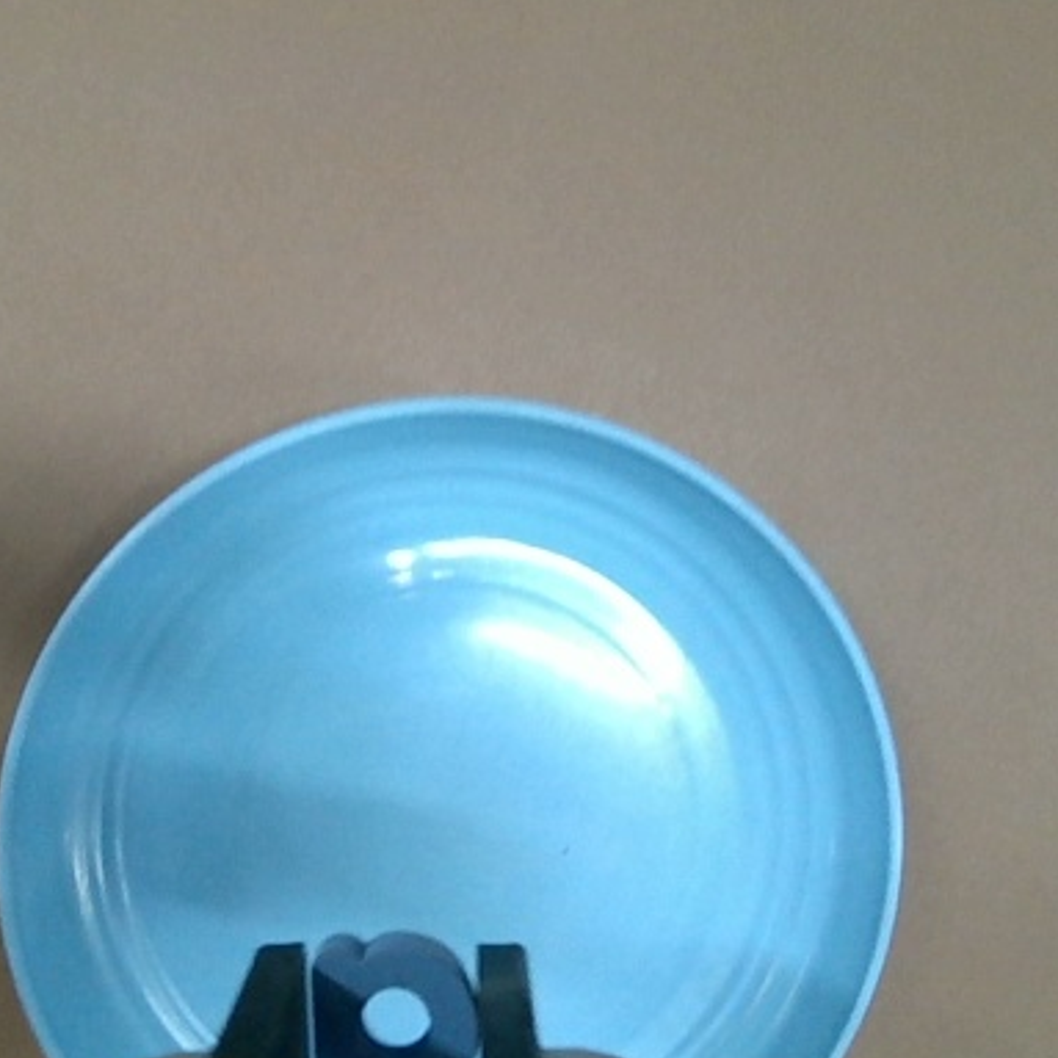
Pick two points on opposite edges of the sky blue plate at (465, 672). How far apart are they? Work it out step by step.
True size ≈ 19.0 cm
Edges: (9, 752), (893, 757)
Size in the image = √((893 - 9)² + (757 - 752)²) = 884 px
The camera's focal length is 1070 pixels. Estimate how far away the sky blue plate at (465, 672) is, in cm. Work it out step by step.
Distance = focal length × true size / size in the image = 1070 × 19.0 / 884 = 23.0 cm
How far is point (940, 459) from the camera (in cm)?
25.9
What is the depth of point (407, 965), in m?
0.146
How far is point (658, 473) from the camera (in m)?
0.231
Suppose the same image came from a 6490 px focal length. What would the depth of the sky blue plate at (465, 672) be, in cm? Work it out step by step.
Distance = focal length × true size / size in the image = 6490 × 19.0 / 884 = 139.5 cm
